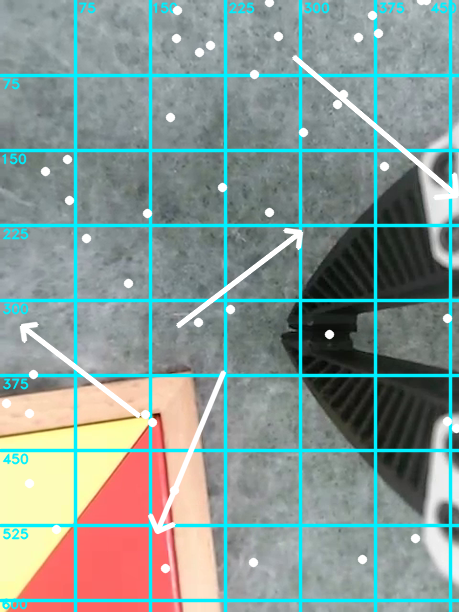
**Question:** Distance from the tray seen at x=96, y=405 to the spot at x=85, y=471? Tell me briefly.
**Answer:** Close to 0.017 m.

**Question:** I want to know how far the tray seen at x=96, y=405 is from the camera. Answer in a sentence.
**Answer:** Its depth is about 0.118 m.

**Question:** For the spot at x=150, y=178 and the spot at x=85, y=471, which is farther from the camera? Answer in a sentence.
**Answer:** The spot at x=150, y=178 sits farther back.

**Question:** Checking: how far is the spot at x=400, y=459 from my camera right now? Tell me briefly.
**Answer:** Maybe 0.083 m.

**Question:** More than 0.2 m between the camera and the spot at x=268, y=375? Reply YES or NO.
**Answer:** NO

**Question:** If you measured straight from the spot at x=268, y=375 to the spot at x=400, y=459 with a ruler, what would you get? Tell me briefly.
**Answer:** roughly 0.051 m

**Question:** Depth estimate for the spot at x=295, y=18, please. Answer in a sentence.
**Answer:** The depth is 0.147 m.

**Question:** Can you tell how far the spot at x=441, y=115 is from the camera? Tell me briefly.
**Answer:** Close to 0.145 m.

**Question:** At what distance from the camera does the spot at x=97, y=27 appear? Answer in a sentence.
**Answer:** It's about 0.142 m away.

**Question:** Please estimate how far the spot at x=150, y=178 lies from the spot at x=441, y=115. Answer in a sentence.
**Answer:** It's about 0.099 m.

